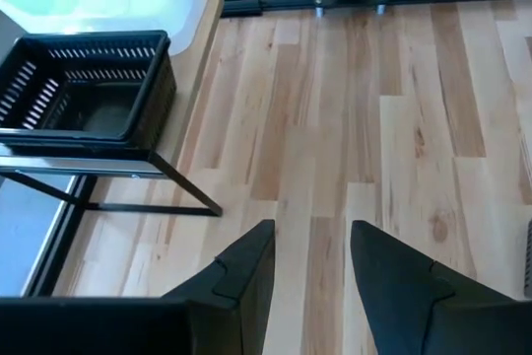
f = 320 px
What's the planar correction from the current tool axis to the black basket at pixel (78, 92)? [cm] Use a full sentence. The sideways and vertical offset from the gripper's axis to the black basket at pixel (78, 92) is 23.8 cm left and 2.8 cm up.
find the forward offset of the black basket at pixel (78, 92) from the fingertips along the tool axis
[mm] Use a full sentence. For the fingertips to be even with the black basket at pixel (78, 92), the arm must advance 253 mm.
